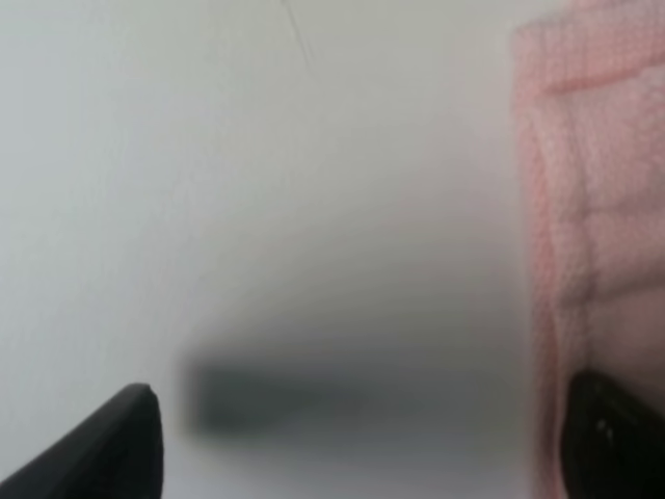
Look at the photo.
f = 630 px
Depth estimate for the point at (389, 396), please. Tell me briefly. In camera coordinates, the point at (389, 396) has a depth of 128 mm.
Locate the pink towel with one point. (592, 208)
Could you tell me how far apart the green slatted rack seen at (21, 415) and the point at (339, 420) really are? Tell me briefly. I can't tell, because I don't see any green slatted rack.
